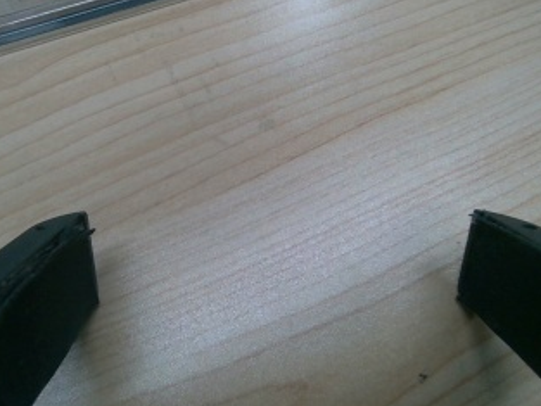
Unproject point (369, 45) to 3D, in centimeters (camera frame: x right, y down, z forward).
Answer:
(3.6, -5.8, 14.1)

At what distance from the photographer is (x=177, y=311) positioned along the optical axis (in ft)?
0.311

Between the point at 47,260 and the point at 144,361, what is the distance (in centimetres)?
3.9

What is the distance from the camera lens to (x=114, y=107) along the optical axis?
0.122 meters

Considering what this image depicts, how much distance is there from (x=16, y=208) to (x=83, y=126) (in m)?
0.033

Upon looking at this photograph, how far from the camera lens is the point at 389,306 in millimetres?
99

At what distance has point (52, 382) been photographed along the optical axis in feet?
0.280

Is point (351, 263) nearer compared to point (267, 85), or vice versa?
point (351, 263)

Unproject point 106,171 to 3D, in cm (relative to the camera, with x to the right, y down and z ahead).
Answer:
(-5.1, -1.0, 11.1)

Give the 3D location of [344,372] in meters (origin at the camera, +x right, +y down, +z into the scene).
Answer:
(0.018, 0.041, 0.091)

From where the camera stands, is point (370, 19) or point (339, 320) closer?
point (339, 320)

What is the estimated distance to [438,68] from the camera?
0.452 feet

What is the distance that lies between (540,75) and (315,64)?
0.255 ft

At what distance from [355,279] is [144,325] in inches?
2.21

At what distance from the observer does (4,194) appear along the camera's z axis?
0.106 meters

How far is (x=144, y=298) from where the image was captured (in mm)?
96

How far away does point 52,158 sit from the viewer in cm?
11.2

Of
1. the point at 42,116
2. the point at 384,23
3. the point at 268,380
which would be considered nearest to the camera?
the point at 268,380

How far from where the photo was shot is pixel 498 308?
3.13 inches

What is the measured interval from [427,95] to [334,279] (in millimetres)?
73

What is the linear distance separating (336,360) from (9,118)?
125 millimetres

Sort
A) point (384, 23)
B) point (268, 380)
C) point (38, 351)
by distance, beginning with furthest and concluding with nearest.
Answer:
point (384, 23) → point (268, 380) → point (38, 351)

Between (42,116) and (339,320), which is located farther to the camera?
(42,116)
